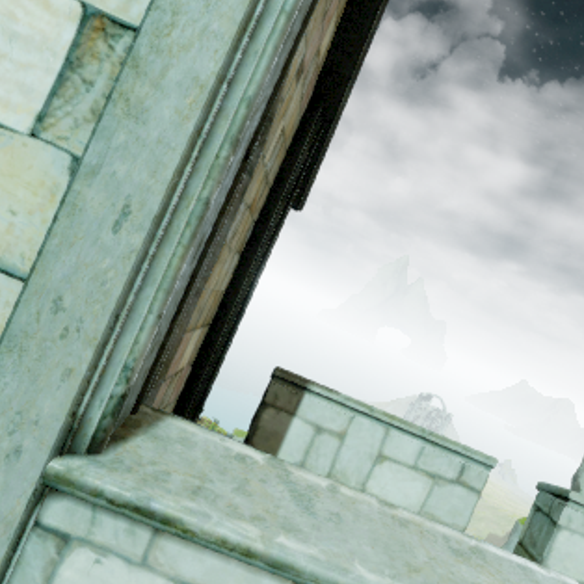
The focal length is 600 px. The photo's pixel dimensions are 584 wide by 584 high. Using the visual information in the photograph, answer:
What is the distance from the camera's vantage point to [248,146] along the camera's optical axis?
241 cm

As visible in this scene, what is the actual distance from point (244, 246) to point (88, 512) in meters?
5.48

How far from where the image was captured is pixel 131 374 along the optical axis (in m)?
2.06

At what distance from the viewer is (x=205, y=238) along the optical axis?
7.82ft

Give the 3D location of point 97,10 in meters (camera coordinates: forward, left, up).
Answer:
(2.00, 0.61, 0.91)

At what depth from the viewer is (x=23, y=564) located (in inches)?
79.0

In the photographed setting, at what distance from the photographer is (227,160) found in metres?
2.07

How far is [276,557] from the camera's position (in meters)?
1.95

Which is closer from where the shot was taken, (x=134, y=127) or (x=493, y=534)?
(x=134, y=127)

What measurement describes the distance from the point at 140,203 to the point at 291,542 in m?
1.23

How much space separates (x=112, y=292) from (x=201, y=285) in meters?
2.86

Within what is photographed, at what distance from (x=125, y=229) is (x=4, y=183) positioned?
425 mm

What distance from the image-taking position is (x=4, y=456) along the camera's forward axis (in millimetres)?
1940

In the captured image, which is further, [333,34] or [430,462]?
[333,34]

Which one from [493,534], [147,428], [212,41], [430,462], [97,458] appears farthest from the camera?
[493,534]

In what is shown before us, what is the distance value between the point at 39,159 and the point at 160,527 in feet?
4.10

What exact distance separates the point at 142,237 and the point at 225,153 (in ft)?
1.33

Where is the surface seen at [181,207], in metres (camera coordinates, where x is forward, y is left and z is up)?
(2.04, 0.36, 0.28)

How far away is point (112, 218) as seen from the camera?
1.94 metres

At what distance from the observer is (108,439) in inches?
82.8

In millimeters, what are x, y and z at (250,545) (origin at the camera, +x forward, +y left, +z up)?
(1953, 129, -831)

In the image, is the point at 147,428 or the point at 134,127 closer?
the point at 134,127

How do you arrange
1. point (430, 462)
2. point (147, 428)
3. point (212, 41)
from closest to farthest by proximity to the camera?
1. point (212, 41)
2. point (147, 428)
3. point (430, 462)
